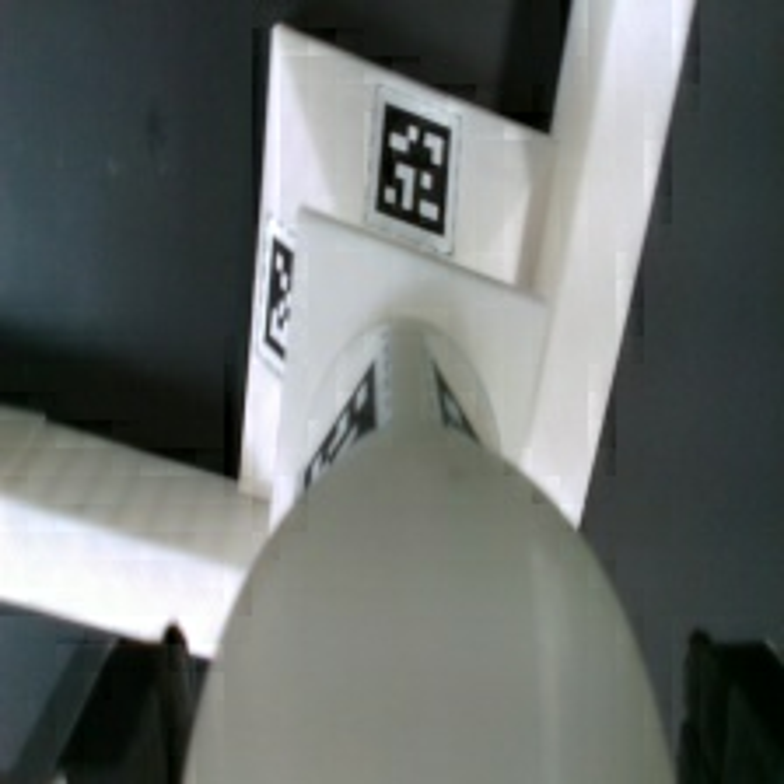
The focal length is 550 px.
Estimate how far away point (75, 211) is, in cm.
17.0
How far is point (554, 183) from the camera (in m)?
0.16
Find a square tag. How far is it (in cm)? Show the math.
Location: (414, 148)
Edges: (372, 167), (456, 175)
Span in pixels = sqrt((456 - 372)^2 + (175 - 167)^2) = 84 px
True span: about 2.4 cm
Depth = focal length * true span / span in pixels = 550 * 2.4 / 84 = 15.7 cm
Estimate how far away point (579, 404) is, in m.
0.16
